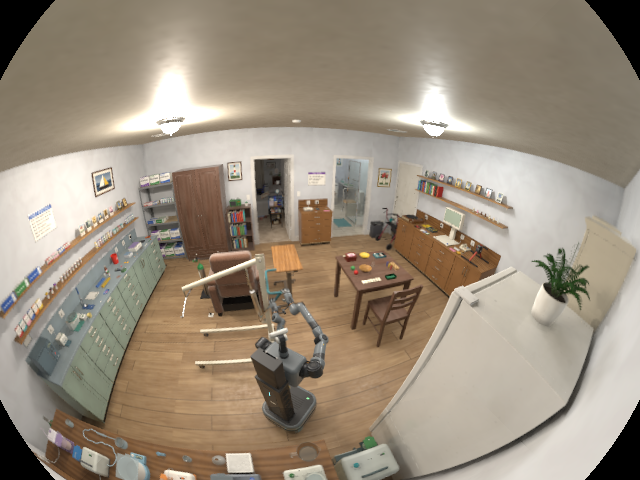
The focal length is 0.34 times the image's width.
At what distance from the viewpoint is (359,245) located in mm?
5261

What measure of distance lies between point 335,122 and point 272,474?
4.182 m

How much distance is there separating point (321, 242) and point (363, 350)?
3099 millimetres

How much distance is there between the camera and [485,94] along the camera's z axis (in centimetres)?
70.5

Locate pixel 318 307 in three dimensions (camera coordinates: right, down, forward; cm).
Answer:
(-2.3, 104.9, 324.0)

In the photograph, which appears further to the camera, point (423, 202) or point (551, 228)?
point (423, 202)

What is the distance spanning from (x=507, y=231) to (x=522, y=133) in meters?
1.996

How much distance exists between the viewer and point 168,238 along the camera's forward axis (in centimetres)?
401.1

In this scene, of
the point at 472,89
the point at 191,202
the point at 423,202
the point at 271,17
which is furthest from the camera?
the point at 423,202

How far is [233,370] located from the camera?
2096mm

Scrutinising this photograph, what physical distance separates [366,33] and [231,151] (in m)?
4.340

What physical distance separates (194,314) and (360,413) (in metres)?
2.726

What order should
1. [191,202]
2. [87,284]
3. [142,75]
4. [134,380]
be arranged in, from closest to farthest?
[142,75] → [134,380] → [87,284] → [191,202]

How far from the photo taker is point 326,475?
0.674 meters

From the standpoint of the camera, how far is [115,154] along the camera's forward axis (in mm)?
2400

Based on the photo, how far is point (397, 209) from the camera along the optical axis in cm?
548.9

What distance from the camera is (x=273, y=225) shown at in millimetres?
6318

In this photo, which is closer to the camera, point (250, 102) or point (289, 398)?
point (289, 398)

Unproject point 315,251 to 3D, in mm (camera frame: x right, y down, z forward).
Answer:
(-103, 263, 4917)

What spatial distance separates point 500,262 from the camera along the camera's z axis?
8.697 feet

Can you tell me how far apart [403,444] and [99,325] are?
328.4 centimetres

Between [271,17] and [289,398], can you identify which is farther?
[289,398]

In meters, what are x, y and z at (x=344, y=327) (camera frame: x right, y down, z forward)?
(0.346, 1.237, 2.864)
